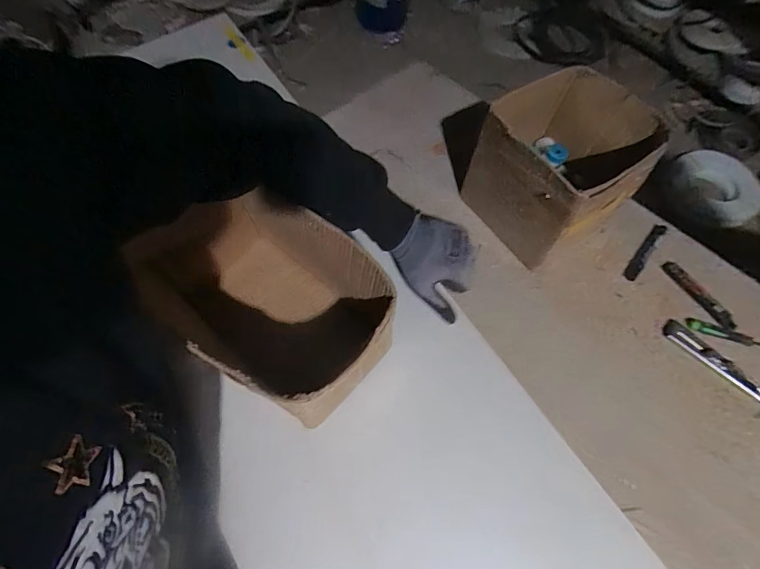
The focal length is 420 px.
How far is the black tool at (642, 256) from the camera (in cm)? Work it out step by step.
Edges: (662, 224), (626, 280)
Actual span parallel to the image plane ≈ 10.7 cm
Span in pixels = √((662 − 626)² + (280 − 224)²) = 67 px
Distance from the camera = focal length × actual span / span in pixels = 420 × 10.7 / 67 = 67.1 cm
